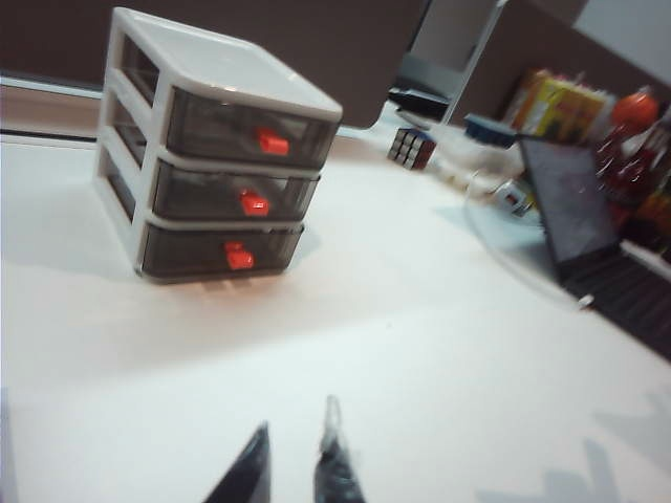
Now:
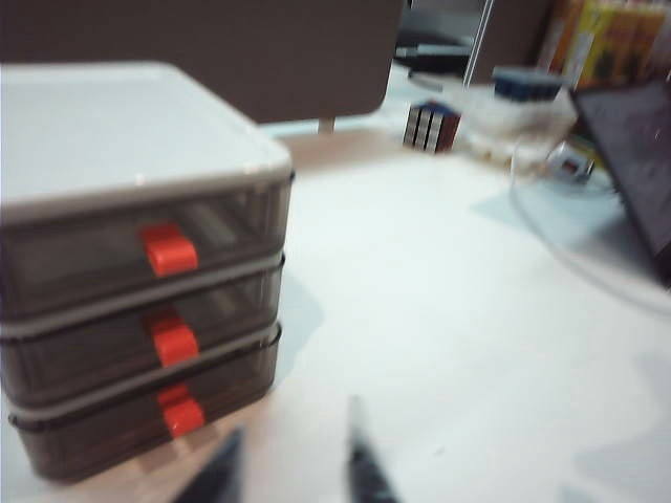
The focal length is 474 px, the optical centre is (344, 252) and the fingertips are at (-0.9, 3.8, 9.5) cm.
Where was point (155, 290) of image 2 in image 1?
[250, 167]
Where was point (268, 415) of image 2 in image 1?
[283, 284]
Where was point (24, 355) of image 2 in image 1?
[171, 178]
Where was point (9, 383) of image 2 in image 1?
[156, 195]
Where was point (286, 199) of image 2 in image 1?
[332, 136]
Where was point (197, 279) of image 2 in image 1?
[274, 169]
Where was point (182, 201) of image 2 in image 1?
[283, 116]
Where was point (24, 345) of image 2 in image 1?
[175, 171]
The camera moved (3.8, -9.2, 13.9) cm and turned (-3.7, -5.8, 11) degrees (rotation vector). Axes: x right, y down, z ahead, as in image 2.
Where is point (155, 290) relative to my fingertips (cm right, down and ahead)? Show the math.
Same point in image 1: (250, 167)
Lens distortion: small
Without the rotation = (250, 167) rotated by (3.7, 5.8, -11) degrees = (281, 152)
Shift in y = 152 − 290 = -138 px
Pixels from centre = 152 − 252 = -100 px
Depth = (focal length × move down − pixels from centre × move ahead) / shift = (474 × (-9.2) − (-100) × 13.9) / (-138) = (-4360.8 − (-1390)) / (-138) = -2970.8 / (-138) = 21.5 cm
Right of the camera = (x − centre x) × depth / focal length = (155 − 344) × 21.5 / 474 = -8.6 cm
Down from the camera = (y − centre y) × depth / focal length = (290 − 252) × 21.5 / 474 = 1.7 cm
Offset = (right, down, depth) − fingertips = (-8.6, 1.7, 21.5) − (-0.9, 3.8, 9.5) = (-7.7, -2.1, 12.0) cm
Between the fingers? no
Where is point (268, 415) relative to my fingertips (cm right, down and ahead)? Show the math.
Same point in image 1: (283, 284)
Lens distortion: small
Without the rotation = (283, 284) rotated by (3.7, 5.8, -11) degrees = (335, 260)
Shift in y = 260 − 415 = -155 px
Pixels from centre = 260 − 252 = 8 px
Depth = (focal length × move down − pixels from centre × move ahead) / shift = (474 × (-9.2) − 8 × 13.9) / (-155) = (-4360.8 − 111.2) / (-155) = -4472 / (-155) = 28.9 cm
Right of the camera = (x − centre x) × depth / focal length = (268 − 344) × 28.9 / 474 = -4.6 cm
Down from the camera = (y − centre y) × depth / focal length = (415 − 252) × 28.9 / 474 = 9.9 cm
Offset = (right, down, depth) − fingertips = (-4.6, 9.9, 28.9) − (-0.9, 3.8, 9.5) = (-3.7, 6.1, 19.4) cm
Between the fingers? no
